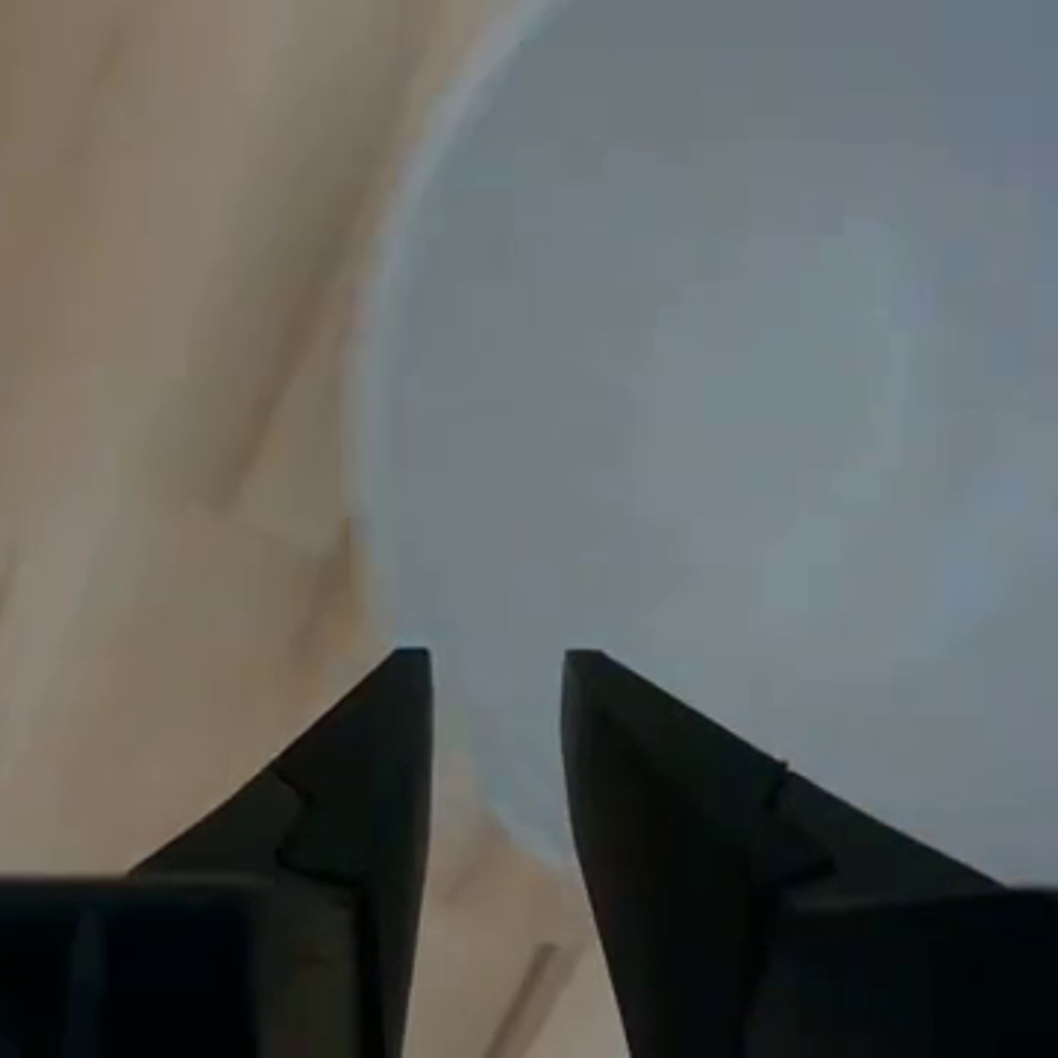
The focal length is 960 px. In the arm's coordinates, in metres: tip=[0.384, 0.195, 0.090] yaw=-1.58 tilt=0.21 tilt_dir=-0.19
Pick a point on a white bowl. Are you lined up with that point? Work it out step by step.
White bowl: pixel (862, 342)
Going straight down, the gripper lands at: (457, 560)
Error right in the image ≈ 0.088 m
Error up in the image ≈ 0.047 m
Image right, in the arm's axes = (cos(yaw), sin(yaw)) = (cos(-1.58), sin(-1.58)) = (-0.009, -1.000)
Image up, in the arm's axes = (-sin(yaw), cos(yaw)) = (1.000, -0.009)
Move = error right * image right + error up * image up = 0.088 * (-0.009, -1.000) + 0.047 * (1.000, -0.009) = (0.046, -0.088) m
New position = tip + move = (0.384, 0.195) + (0.046, -0.088) = (0.430, 0.107) m
Distance to move = sqrt(0.046^2 + (-0.088)^2) = 0.099 m
Lined up (within 0.02 m)? 0.099 >= 0.02, so no
